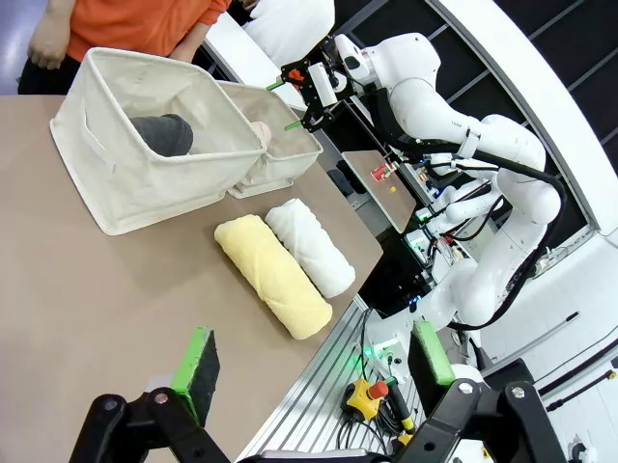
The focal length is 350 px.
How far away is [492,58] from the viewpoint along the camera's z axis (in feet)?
10.914

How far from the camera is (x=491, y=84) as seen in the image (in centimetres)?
364.9

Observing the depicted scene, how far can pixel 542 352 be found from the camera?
2.751 m

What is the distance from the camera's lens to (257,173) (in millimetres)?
658

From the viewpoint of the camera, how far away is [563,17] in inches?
107.78

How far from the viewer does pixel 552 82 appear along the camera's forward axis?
10.142 feet

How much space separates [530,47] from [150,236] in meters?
4.455

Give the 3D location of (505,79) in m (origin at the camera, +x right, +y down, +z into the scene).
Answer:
(2.364, -1.889, 3.421)

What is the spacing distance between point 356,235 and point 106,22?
2.910 ft

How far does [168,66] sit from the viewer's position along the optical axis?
0.505 metres

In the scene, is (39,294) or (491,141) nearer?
(39,294)

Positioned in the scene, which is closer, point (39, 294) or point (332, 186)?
point (39, 294)

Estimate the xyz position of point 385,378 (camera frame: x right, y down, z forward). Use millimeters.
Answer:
(220, 399, 918)

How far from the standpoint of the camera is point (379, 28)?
3.921 meters

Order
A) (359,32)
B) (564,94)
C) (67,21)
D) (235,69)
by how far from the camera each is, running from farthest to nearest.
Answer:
(359,32), (564,94), (235,69), (67,21)

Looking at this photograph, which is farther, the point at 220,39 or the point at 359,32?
the point at 359,32

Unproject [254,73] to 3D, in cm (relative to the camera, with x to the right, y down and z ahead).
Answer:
(-21.2, -65.2, 128.1)

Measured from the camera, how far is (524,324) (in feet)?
10.648

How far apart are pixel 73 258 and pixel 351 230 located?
80.5 cm

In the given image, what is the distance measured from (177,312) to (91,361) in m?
0.139

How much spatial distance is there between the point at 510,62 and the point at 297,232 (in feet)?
13.342

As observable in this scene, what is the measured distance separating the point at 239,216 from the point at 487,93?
424.4cm

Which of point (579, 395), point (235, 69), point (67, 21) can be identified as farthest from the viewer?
point (579, 395)
